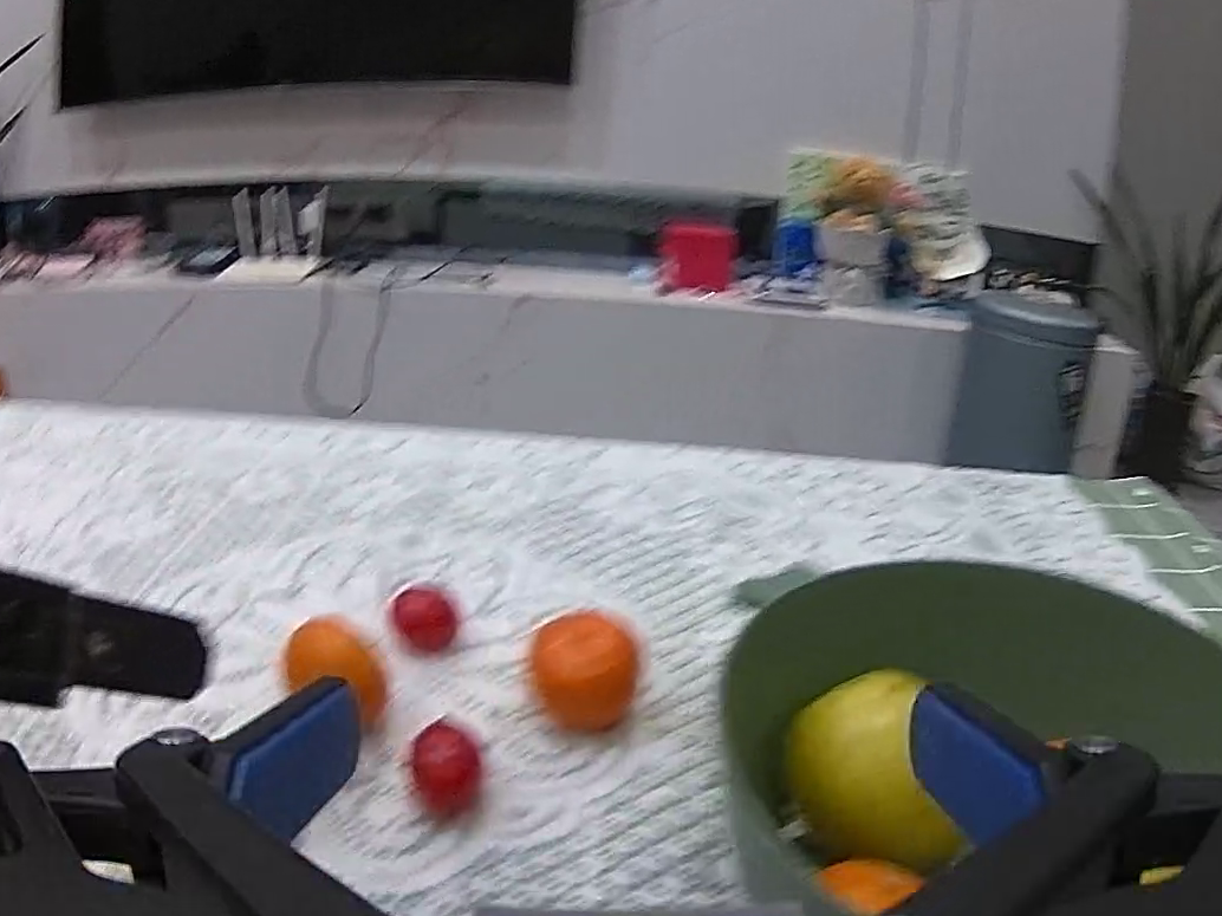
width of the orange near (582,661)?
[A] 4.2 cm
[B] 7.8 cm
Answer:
[A]
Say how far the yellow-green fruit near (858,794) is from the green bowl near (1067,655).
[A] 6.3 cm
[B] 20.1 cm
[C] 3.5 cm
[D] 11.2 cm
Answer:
[D]
